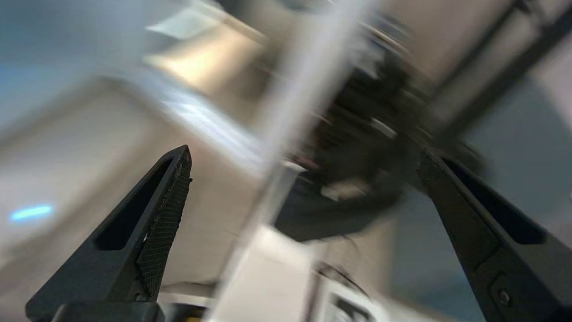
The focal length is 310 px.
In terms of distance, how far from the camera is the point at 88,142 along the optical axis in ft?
1.764

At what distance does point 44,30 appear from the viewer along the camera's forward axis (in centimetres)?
58.7

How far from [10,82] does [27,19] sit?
17.7cm

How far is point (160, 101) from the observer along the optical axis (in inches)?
24.20

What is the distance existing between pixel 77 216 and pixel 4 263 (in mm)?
114

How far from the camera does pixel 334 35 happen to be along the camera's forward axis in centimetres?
43.9

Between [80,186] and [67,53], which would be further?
[67,53]

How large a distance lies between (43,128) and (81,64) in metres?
0.144

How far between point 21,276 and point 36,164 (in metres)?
0.167

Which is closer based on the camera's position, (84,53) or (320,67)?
(320,67)

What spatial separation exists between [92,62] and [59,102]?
0.380 ft

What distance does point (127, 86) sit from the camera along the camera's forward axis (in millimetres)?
621

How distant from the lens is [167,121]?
0.650 m

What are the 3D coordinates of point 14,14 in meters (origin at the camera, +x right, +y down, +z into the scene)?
(-0.513, -0.277, 0.580)

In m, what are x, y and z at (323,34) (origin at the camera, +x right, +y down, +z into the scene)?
(0.052, -0.180, 0.447)

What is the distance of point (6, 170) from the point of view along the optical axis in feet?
1.479

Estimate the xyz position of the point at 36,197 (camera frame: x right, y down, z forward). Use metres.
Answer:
(-0.368, 0.053, 0.445)

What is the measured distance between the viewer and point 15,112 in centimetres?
46.4

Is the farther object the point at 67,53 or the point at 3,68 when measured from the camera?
the point at 67,53

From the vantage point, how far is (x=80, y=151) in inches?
20.53

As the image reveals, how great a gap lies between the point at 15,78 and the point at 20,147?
11.9 cm
